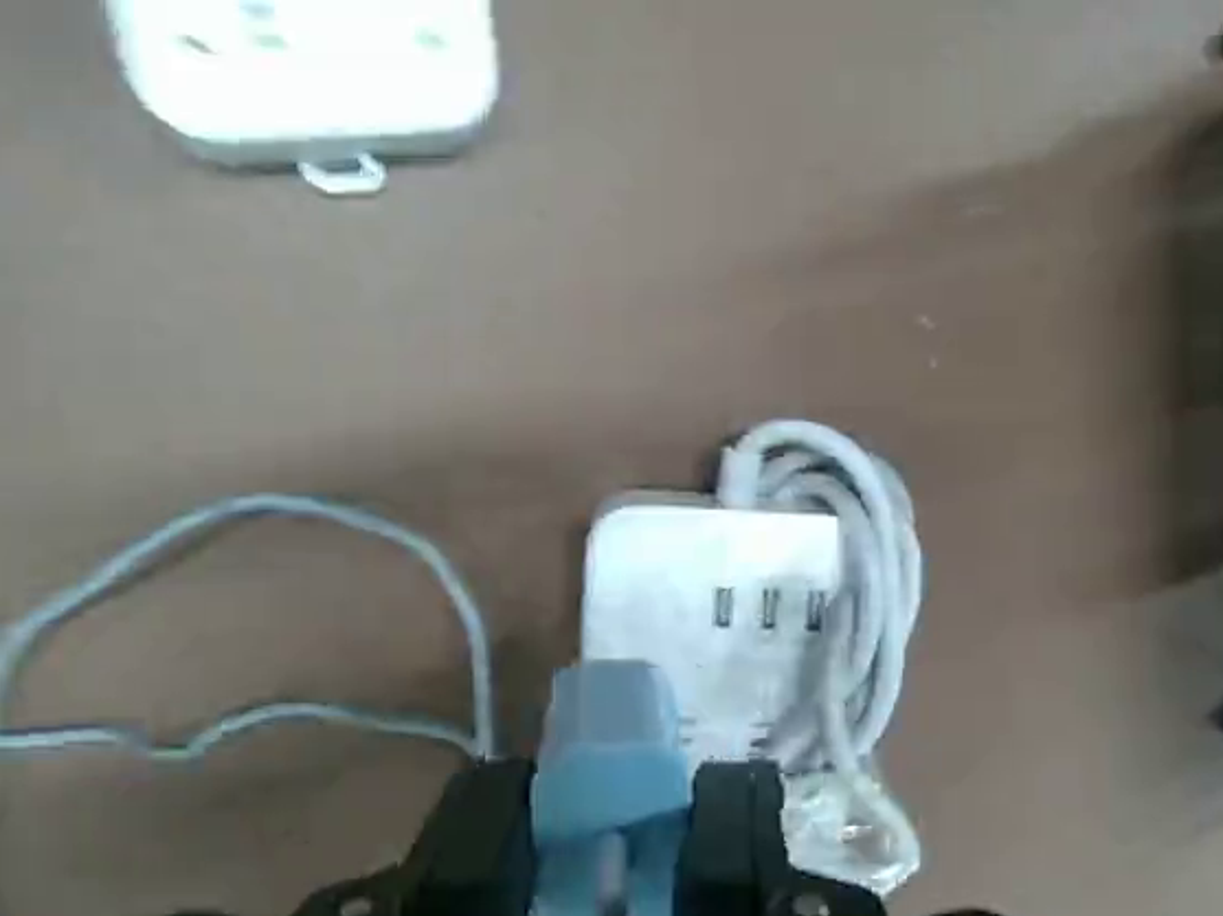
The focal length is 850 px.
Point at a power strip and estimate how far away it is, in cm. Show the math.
Position in the image: (321, 86)
Opposite edges: (139, 97), (495, 97)
Apparent span = 495 - 139 = 356 px
Actual span ≈ 7.9 cm
Distance = focal length · actual span / apparent span = 850 · 7.9 / 356 = 18.9 cm
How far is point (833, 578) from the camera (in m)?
0.253
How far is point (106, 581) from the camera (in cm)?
22.9
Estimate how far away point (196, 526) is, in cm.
23.3
